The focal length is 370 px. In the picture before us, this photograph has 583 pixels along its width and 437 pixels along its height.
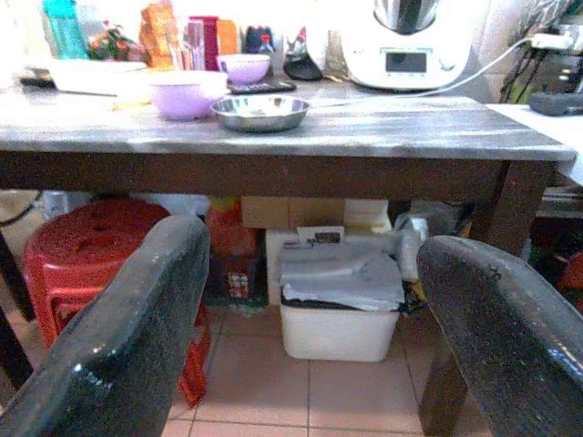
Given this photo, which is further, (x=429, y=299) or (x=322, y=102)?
(x=322, y=102)

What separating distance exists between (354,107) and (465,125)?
8.22 inches

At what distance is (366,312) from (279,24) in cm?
84.4

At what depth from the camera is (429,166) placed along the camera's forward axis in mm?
529

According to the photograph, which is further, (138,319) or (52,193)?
(52,193)

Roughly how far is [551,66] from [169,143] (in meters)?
0.898

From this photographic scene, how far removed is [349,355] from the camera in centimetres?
105.1

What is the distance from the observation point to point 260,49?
102.6 centimetres

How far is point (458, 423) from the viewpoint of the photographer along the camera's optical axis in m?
0.896

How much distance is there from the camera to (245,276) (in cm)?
122.5

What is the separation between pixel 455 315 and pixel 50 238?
889 mm

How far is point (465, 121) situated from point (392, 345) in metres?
0.738

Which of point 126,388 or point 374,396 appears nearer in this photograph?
point 126,388

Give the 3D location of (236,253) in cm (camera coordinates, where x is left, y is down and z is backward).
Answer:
(19.2, 11.6, -120.5)

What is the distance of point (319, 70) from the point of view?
3.338ft

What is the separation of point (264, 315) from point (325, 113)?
774mm

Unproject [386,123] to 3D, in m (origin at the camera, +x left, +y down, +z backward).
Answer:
(-0.149, -0.155, -0.603)

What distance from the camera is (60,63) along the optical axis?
33.25 inches

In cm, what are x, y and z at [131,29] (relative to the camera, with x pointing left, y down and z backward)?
(47.6, -54.9, -106.3)

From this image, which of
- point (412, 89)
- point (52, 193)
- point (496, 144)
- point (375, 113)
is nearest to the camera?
point (496, 144)

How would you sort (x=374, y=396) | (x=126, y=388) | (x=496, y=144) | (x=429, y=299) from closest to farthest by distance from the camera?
(x=126, y=388) < (x=429, y=299) < (x=496, y=144) < (x=374, y=396)

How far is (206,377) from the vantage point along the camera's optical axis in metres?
1.014

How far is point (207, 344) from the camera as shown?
105.3 centimetres
